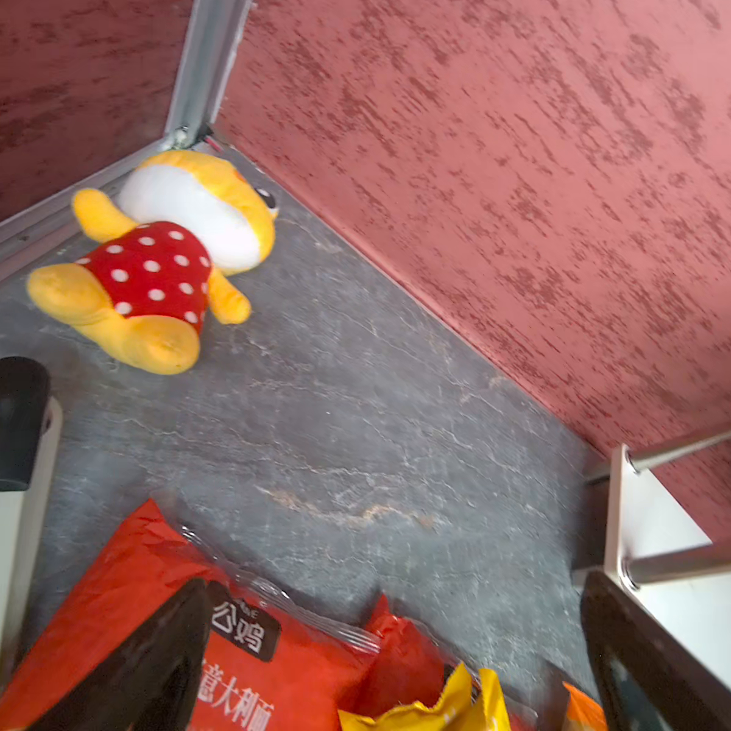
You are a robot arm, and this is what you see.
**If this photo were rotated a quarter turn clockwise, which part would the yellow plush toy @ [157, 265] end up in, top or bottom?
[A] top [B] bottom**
A

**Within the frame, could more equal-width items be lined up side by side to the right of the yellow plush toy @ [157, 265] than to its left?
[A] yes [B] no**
A

